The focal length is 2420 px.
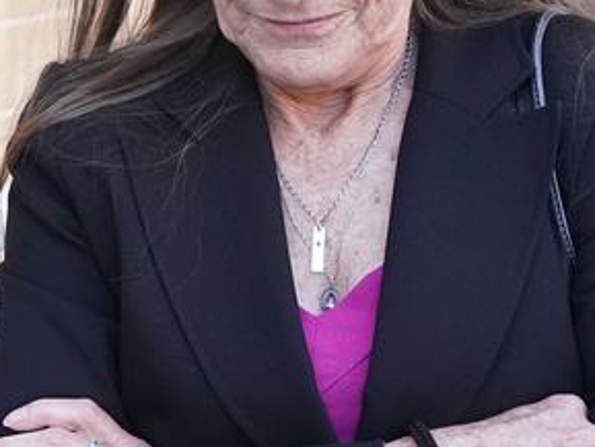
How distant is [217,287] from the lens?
2.52 m

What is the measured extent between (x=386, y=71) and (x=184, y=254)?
0.32 metres

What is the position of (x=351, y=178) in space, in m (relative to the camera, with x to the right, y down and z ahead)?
(0.06, -0.05, 2.62)

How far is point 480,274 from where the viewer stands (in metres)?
2.49

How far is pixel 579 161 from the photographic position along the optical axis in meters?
2.54

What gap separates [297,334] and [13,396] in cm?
30

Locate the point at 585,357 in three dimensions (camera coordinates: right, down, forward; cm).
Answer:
(30, 14, 249)

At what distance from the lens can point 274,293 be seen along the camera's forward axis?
8.20 feet

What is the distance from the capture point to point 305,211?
2609 millimetres

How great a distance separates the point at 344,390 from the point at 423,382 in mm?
87

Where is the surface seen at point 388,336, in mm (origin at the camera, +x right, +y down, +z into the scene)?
(92, 115, 2456)

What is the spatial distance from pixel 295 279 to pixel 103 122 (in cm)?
27

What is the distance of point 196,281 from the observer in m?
2.52

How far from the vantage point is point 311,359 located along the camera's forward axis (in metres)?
2.48

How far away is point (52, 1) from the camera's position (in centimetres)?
653

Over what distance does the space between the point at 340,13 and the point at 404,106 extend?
0.21m

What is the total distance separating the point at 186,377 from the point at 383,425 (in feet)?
0.68

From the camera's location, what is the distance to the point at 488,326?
97.0 inches
